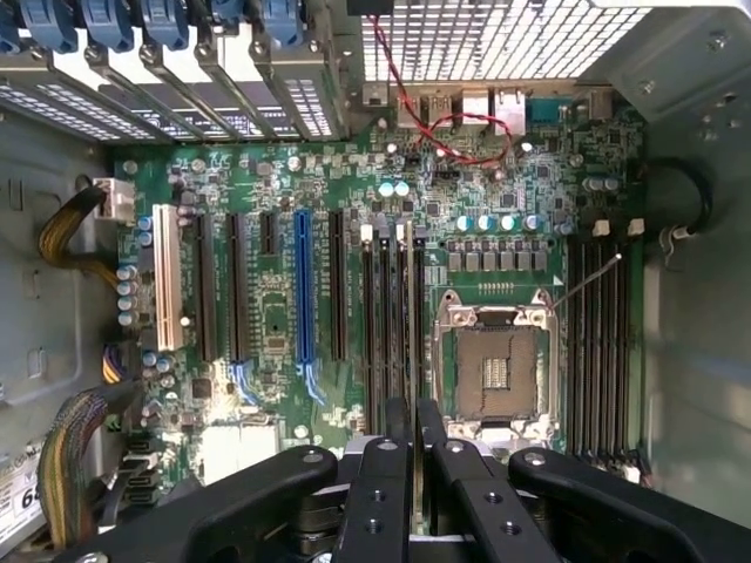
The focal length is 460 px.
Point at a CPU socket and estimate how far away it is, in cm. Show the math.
Location: (493, 364)
Endpoints: (432, 366), (557, 366)
Apparent size = 557 − 432 = 125 px
Actual size ≈ 7.8 cm
Distance from the camera = focal length × actual size / apparent size = 460 × 7.8 / 125 = 28.7 cm
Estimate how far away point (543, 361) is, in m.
0.286
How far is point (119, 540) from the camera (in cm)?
7.4
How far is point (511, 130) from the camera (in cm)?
25.0
